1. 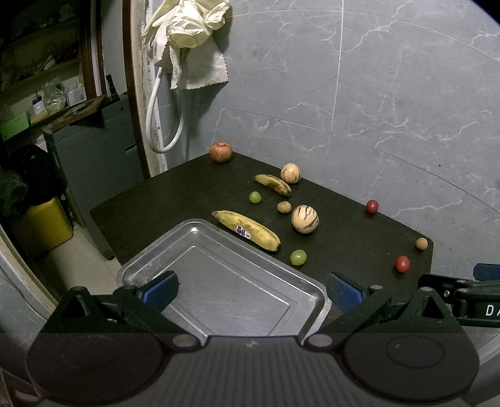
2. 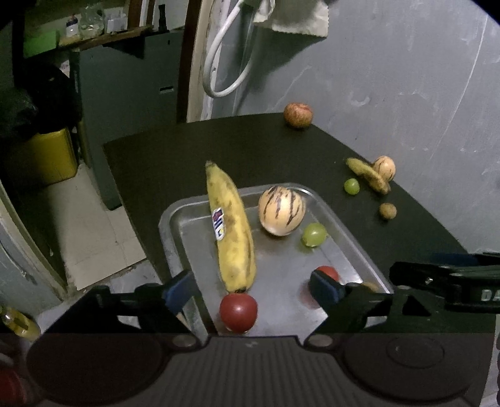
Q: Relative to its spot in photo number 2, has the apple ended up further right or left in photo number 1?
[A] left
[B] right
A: [A]
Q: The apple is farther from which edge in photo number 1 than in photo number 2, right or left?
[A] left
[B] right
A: [B]
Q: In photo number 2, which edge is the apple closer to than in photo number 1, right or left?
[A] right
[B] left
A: [A]
